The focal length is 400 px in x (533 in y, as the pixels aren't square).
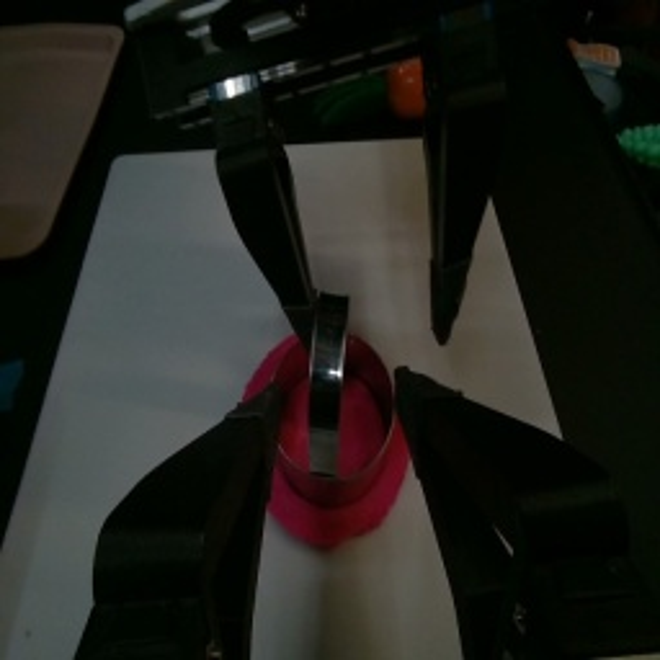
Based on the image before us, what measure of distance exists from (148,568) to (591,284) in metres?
0.26

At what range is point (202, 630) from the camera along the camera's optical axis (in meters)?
0.07

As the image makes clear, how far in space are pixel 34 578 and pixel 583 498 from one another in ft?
0.69

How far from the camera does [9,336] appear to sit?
22.7 cm

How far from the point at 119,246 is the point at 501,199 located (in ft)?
0.82

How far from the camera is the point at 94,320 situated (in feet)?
0.75

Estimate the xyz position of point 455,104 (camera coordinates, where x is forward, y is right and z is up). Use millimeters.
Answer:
(120, 37, 52)

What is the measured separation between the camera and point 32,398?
211 millimetres

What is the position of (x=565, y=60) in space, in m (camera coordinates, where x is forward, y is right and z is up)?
(0.332, 0.195, 0.172)

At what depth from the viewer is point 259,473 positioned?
0.378 ft

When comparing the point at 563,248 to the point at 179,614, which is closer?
the point at 179,614

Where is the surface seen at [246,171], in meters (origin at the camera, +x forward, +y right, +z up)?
(0.131, -0.028, 0.040)

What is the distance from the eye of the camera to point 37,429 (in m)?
0.20

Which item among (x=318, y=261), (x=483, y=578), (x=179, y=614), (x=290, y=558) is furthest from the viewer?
(x=318, y=261)

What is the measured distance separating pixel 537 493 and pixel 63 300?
26.0 cm

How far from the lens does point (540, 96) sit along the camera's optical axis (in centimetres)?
31.4

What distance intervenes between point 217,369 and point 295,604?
0.320 feet

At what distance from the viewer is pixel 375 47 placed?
123 mm

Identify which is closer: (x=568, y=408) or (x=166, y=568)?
(x=166, y=568)

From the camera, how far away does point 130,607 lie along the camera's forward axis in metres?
0.07

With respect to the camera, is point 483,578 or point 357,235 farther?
point 357,235

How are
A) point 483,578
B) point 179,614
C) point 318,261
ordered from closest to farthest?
point 179,614 → point 483,578 → point 318,261

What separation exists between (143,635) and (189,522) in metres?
0.01
